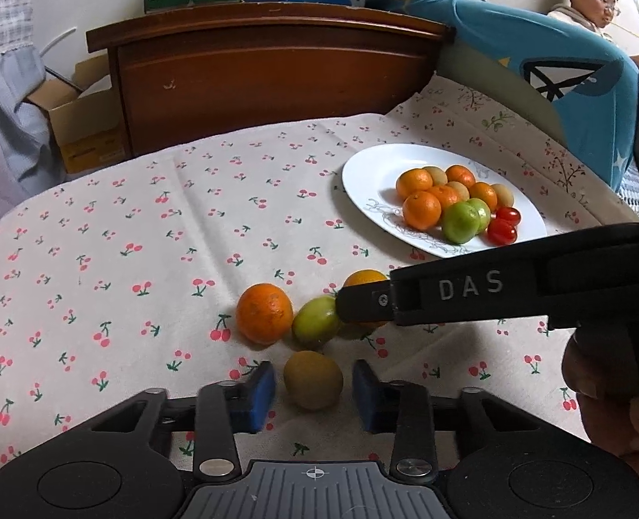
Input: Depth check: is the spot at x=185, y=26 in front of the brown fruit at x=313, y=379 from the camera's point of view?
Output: Nope
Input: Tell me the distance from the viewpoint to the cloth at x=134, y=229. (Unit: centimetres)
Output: Around 24.3 centimetres
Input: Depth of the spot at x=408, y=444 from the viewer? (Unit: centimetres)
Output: Around 6.5 centimetres
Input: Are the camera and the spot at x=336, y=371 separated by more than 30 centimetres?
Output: Nope
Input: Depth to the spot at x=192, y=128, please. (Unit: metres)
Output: Around 0.396 metres
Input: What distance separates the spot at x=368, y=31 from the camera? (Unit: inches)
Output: Around 14.9 inches
